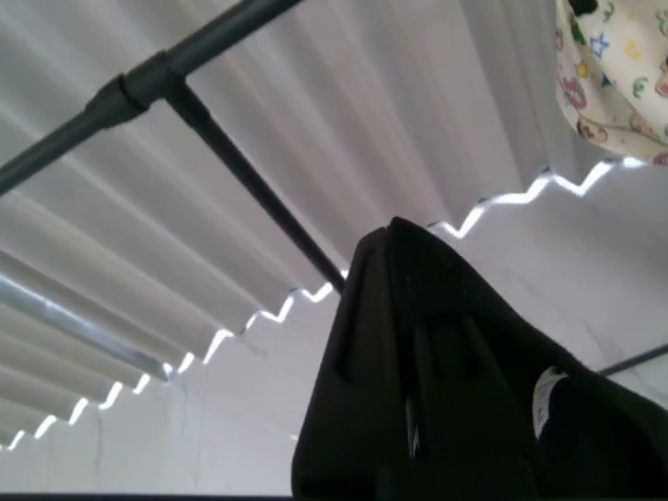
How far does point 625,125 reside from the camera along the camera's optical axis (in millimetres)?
610

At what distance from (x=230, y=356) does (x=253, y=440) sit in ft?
1.141

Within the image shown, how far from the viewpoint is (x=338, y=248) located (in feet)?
5.122

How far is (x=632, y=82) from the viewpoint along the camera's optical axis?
0.525m

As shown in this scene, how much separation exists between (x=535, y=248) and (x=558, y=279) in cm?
12.5

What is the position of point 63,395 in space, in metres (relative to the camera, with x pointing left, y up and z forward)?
(1.079, -0.582, 1.834)

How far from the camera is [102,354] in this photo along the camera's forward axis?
168.6 cm

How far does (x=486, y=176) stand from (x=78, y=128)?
1261mm

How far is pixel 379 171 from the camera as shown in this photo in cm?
137.1

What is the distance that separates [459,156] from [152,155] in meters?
0.869

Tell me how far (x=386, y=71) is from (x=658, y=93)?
0.708 metres

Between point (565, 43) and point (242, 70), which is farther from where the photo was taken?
point (242, 70)

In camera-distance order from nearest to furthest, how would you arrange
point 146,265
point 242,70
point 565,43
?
point 565,43
point 242,70
point 146,265

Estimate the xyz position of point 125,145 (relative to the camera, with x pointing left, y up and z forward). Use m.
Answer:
(0.490, 0.248, 1.086)

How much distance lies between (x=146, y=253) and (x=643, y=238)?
1423 millimetres

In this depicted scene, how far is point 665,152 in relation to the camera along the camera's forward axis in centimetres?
61.5

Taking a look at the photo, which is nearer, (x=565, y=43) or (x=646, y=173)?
(x=565, y=43)

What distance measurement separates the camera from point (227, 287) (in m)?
1.573

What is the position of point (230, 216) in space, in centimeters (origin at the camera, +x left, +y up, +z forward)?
(30.4, 10.0, 135.2)

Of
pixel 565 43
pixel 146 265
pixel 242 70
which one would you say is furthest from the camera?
pixel 146 265

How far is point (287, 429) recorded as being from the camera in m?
1.409

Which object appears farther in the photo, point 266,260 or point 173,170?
point 266,260

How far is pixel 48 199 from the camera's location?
1.145m
